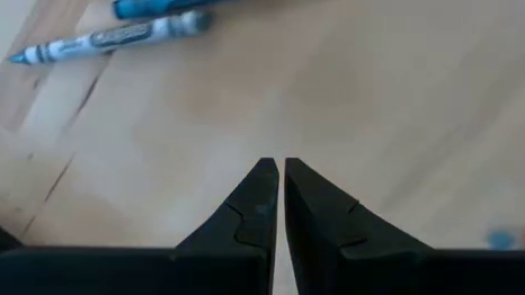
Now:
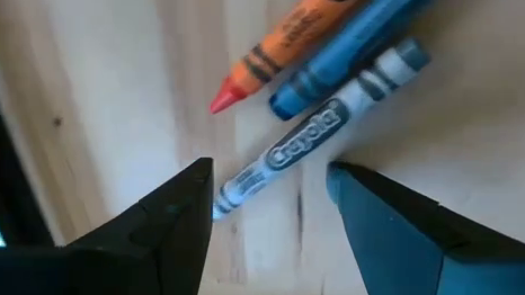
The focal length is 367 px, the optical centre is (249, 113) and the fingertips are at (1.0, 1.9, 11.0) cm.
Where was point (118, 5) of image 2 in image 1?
out of view
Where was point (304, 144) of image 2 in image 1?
[119, 37]
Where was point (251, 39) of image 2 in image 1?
out of view
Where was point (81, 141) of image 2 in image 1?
out of view
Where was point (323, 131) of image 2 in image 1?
[134, 35]
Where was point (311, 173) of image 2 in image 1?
[112, 68]
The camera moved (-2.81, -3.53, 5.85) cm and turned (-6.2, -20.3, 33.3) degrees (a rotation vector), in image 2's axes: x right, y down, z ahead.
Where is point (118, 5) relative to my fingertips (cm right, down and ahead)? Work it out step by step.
In image 1: out of view, so can't triangulate
Estimated depth ≈ 10.0 cm
Right of the camera = (x − centre x) × depth ÷ focal length = (118 − 249) × 10.0 ÷ 367 = -3.6 cm
Down from the camera = (y − centre y) × depth ÷ focal length = (5 − 113) × 10.0 ÷ 367 = -2.9 cm
Offset = (right, down, depth) − fingertips = (-3.6, -2.9, 10.0) − (1.0, 1.9, 11.0) = (-4.6, -4.8, -1.0) cm
Would the fingertips close on that exact spot? no
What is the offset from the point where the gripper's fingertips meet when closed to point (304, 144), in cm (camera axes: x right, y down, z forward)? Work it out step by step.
In image 1: (119, 37)
Lens distortion: small
Without the rotation = (119, 37) rotated by (6.2, 20.3, -33.3) degrees = (217, 48)
Disparity in y = 48 − 144 = -96 px
Pixels from centre = 48 − 113 = -65 px
Depth = (focal length × move down − pixels from centre × move ahead) ÷ disparity = (367 × (-3.53) − (-65) × 5.85) ÷ (-96) = (-1295.51 − (-380.25)) ÷ (-96) = -915.26 ÷ (-96) = 9.5 cm
Right of the camera = (x − centre x) × depth ÷ focal length = (304 − 249) × 9.5 ÷ 367 = 1.4 cm
Down from the camera = (y − centre y) × depth ÷ focal length = (144 − 113) × 9.5 ÷ 367 = 0.8 cm
Offset = (right, down, depth) − fingertips = (1.4, 0.8, 9.5) − (1.0, 1.9, 11.0) = (0.4, -1.1, -1.5) cm
Would the fingertips close on that exact spot? maybe
